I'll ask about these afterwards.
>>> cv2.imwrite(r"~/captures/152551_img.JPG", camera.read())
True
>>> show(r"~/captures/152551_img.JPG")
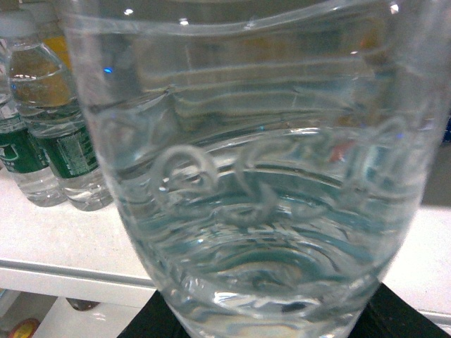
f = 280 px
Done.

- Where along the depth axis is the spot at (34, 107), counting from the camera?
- Approx. 270 millimetres
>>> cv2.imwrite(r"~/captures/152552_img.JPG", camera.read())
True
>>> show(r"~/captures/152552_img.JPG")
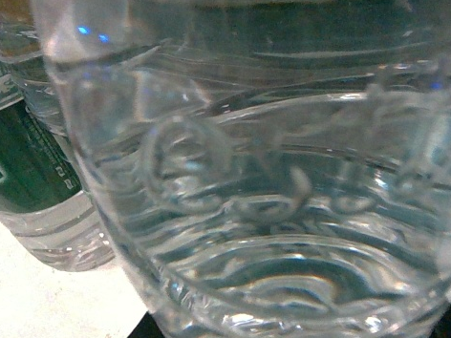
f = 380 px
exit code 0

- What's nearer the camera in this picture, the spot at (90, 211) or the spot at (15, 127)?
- The spot at (15, 127)
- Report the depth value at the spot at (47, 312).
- Approx. 217 millimetres
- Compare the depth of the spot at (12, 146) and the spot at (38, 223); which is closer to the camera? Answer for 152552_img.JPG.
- The spot at (12, 146)
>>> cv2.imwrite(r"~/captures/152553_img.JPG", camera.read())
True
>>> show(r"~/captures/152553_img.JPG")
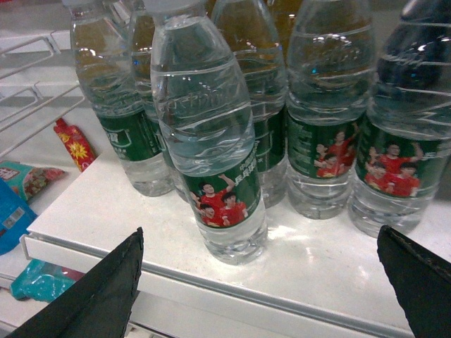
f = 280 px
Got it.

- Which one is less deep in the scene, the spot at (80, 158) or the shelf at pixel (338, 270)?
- The shelf at pixel (338, 270)
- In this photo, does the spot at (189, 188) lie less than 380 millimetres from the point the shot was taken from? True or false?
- True
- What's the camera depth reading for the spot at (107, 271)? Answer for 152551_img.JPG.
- Approx. 294 millimetres
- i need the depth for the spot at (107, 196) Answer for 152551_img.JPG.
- Approx. 362 millimetres
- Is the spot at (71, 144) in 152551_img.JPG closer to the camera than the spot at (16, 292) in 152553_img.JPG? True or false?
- True
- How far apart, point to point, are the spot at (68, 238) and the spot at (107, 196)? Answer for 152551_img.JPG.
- Approx. 65 millimetres
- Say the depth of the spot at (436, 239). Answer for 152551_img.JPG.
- Approx. 302 millimetres
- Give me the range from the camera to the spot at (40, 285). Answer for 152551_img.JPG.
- Approx. 307 millimetres
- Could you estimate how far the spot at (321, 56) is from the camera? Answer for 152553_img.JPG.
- Approx. 185 millimetres
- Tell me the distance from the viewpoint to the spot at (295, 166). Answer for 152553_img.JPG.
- Approx. 252 millimetres
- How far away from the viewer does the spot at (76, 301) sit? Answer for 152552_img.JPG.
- Approx. 219 millimetres
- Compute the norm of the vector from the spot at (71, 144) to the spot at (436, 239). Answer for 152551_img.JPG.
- Approx. 404 millimetres
